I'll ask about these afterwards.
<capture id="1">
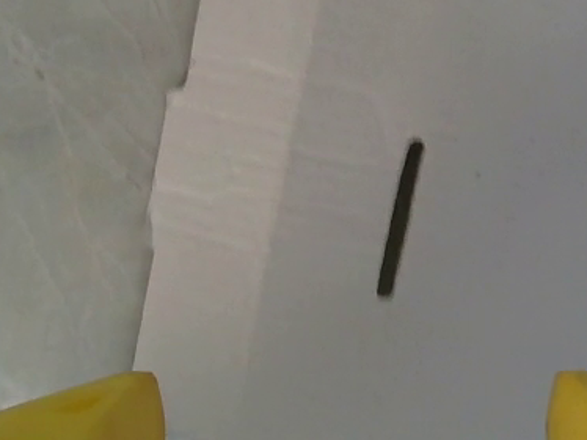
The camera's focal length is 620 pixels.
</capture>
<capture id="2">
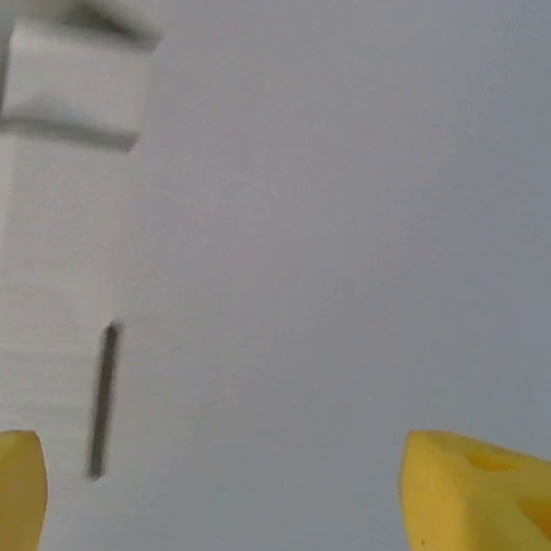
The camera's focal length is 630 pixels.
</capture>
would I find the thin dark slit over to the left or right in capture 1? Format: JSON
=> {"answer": "right"}
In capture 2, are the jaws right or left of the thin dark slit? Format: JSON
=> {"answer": "right"}
